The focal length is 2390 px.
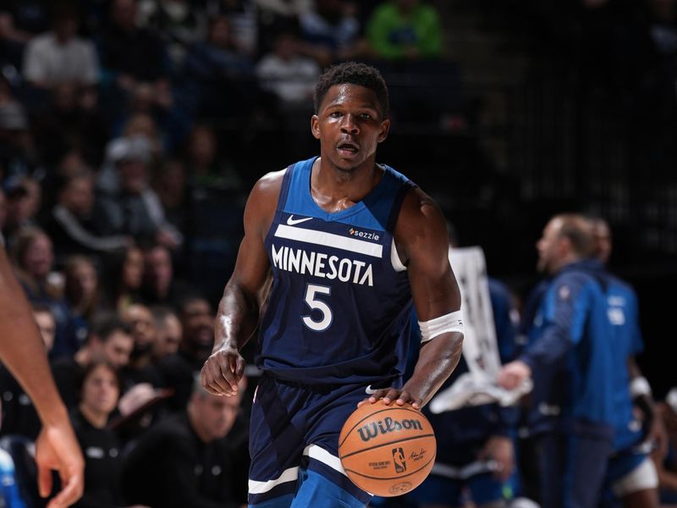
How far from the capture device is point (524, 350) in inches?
563

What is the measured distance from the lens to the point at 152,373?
15672 mm

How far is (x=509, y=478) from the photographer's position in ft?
45.6

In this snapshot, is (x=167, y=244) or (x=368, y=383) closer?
(x=368, y=383)

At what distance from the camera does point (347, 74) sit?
8.10 meters

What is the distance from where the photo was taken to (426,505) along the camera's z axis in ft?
45.2

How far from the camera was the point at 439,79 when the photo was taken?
2308 cm

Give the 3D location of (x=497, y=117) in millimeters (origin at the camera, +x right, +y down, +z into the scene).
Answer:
(1695, -1460, 25500)

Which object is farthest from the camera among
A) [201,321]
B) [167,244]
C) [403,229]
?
[167,244]

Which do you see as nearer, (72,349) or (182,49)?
(72,349)

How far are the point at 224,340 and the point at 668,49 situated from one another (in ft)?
57.4

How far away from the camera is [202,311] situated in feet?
52.5

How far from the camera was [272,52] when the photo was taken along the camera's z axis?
77.9 ft

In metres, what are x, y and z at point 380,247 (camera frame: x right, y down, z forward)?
(0.14, -0.02, 8.07)

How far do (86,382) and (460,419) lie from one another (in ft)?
7.20

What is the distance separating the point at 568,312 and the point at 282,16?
1080 centimetres

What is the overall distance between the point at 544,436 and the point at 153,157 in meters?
6.64

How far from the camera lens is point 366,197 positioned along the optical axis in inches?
326

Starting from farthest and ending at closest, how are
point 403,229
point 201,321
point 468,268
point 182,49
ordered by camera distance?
point 182,49 > point 201,321 > point 468,268 > point 403,229

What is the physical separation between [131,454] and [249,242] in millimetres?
5891

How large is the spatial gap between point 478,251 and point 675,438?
171 inches

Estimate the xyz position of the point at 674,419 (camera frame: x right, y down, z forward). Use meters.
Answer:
(2.42, 1.19, 17.22)

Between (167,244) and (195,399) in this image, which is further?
(167,244)
